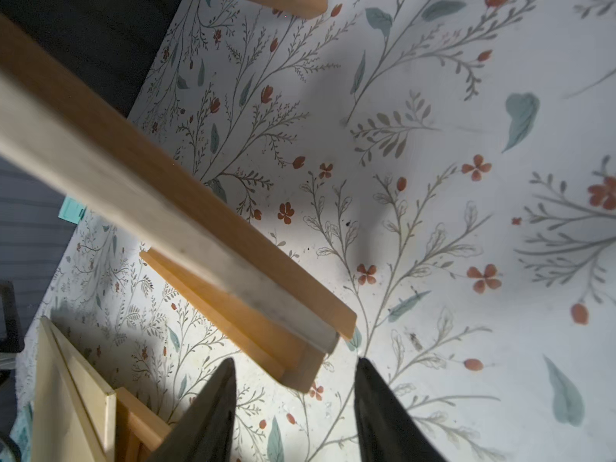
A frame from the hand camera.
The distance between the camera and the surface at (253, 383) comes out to 8.5 inches.
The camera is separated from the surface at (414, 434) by 2.5 inches.
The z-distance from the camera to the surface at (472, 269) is 5.6 inches.
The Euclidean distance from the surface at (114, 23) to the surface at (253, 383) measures 17.5 inches.
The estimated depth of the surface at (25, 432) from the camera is 21.3 inches.
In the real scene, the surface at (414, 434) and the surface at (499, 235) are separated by 4.4 inches, point to point.
